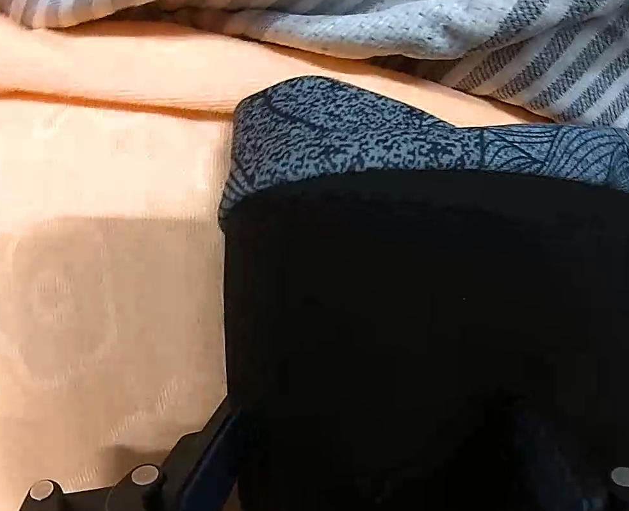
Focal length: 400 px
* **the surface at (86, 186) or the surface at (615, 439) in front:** surface at (615, 439)
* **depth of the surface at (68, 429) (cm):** 10.6
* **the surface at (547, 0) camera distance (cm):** 9.8
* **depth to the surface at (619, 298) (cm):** 10.5
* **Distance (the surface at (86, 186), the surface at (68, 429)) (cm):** 8.3
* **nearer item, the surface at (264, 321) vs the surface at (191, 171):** surface at (264, 321)
